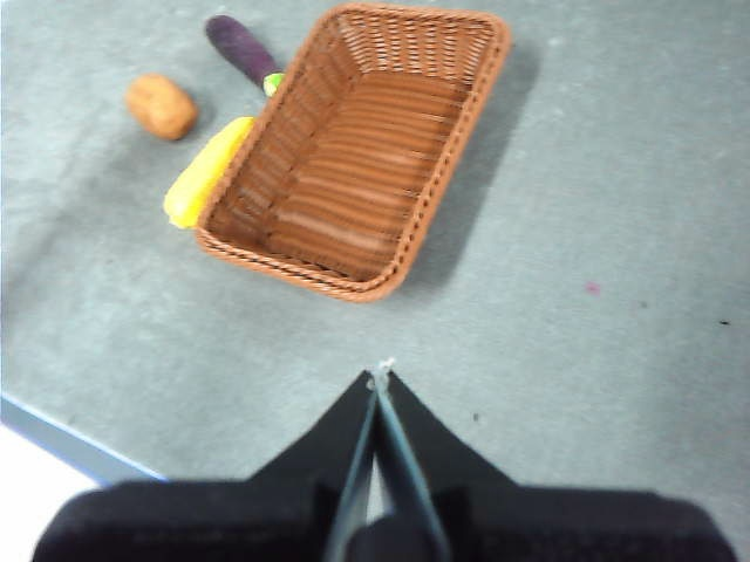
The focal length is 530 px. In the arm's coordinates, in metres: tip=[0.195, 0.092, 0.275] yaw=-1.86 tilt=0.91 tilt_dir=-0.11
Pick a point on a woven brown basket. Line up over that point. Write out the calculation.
Woven brown basket: pixel (326, 198)
Going straight down, the gripper lands at: (468, 507)
Offset right in the image ≈ -0.113 m
Offset up in the image ≈ 0.270 m
Image right, in the arm's axes = (cos(yaw), sin(yaw)) = (cos(-1.86), sin(-1.86)) = (-0.285, -0.958)
Image up, in the arm's axes = (-sin(yaw), cos(yaw)) = (0.958, -0.285)
Move = offset right × image right + offset up × image up = -0.113 × (-0.285, -0.958) + 0.270 × (0.958, -0.285) = (0.291, 0.031) m
New position = tip + move = (0.195, 0.092) + (0.291, 0.031) = (0.486, 0.123) m
Distance to move = √(0.291² + 0.031²) = 0.293 m
Lined up already (within 0.02 m)? 0.293 ≥ 0.02, so no
